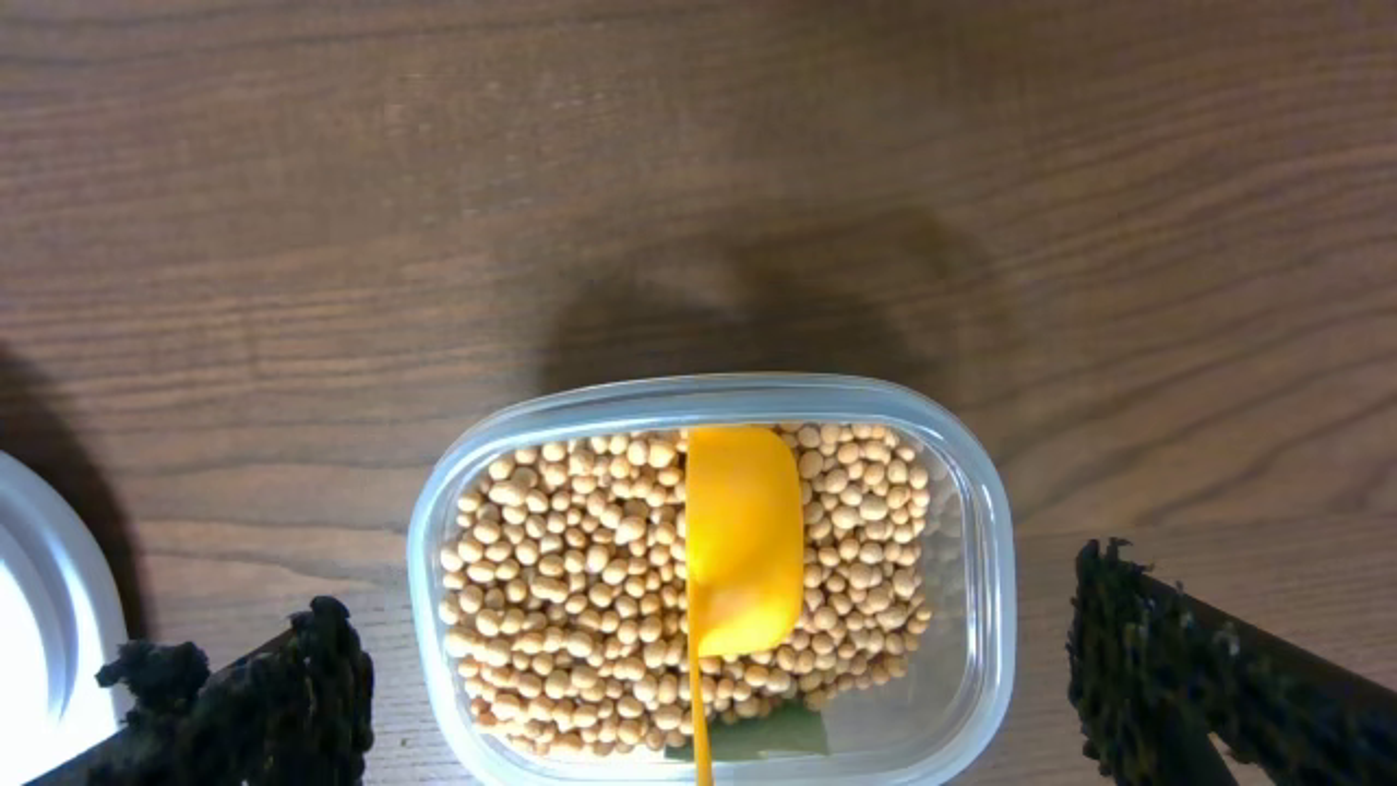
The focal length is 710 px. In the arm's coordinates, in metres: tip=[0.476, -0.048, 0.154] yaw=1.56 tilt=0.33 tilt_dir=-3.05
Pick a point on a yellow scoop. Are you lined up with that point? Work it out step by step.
Yellow scoop: pixel (743, 536)
Spot straight below the gripper: (706, 479)
Gap right in the picture ≈ 0.010 m
Gap up in the picture ≈ -0.016 m
Picture right, in the arm's axes = (cos(yaw), sin(yaw)) = (cos(1.56), sin(1.56)) = (0.011, 1.000)
Picture up, in the arm's axes = (-sin(yaw), cos(yaw)) = (-1.000, 0.011)
Move = gap right * picture right + gap up * picture up = 0.010 * (0.011, 1.000) + (-0.016) * (-1.000, 0.011) = (0.016, 0.010) m
Target = tip + move = (0.476, -0.048) + (0.016, 0.010) = (0.492, -0.038) m
Distance to move = sqrt(0.016^2 + 0.010^2) = 0.019 m
Lined up (within 0.02 m)? 0.019 < 0.02, so yes
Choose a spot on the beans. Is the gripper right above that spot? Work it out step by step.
Beans: pixel (566, 570)
Spot straight below the gripper: (706, 479)
Gap right in the picture ≈ -0.040 m
Gap up in the picture ≈ -0.027 m
Picture right, in the arm's axes = (cos(yaw), sin(yaw)) = (cos(1.56), sin(1.56)) = (0.011, 1.000)
Picture up, in the arm's axes = (-sin(yaw), cos(yaw)) = (-1.000, 0.011)
Move = gap right * picture right + gap up * picture up = -0.040 * (0.011, 1.000) + (-0.027) * (-1.000, 0.011) = (0.027, -0.040) m
Target = tip + move = (0.476, -0.048) + (0.027, -0.040) = (0.503, -0.088) m
Distance to move = sqrt(0.027^2 + (-0.040)^2) = 0.048 m
Lined up (within 0.02 m)? 0.048 >= 0.02, so no
